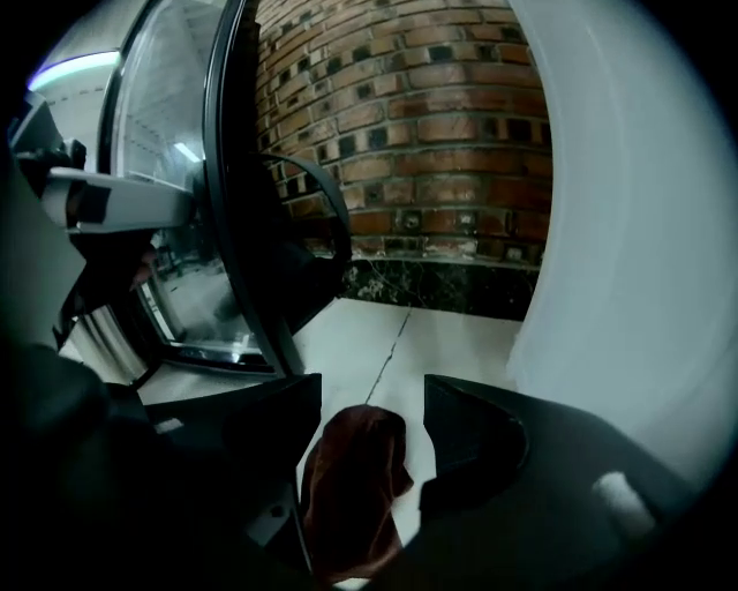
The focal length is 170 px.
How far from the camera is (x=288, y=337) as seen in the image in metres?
0.228

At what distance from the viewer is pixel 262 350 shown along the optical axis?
8.09 inches

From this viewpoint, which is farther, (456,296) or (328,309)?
(328,309)

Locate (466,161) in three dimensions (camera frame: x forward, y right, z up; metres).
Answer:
(0.250, 0.172, 0.237)

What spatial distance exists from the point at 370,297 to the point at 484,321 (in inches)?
10.95

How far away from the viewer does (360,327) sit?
37.0cm

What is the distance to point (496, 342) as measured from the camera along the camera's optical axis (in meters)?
0.279

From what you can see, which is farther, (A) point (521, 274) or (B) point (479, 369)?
(A) point (521, 274)

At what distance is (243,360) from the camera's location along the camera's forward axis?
0.225 meters

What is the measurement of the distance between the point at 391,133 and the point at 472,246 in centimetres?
28.1

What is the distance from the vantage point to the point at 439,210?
313 mm

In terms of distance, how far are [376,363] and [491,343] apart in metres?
0.215

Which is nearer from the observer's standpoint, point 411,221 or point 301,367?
point 301,367

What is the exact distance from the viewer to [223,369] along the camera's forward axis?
8.77 inches

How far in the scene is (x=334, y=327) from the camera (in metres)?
0.379

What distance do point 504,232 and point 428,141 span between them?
0.739ft

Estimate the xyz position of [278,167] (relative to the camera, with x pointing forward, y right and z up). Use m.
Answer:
(0.412, -0.274, 0.361)

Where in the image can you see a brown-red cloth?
[352, 486]
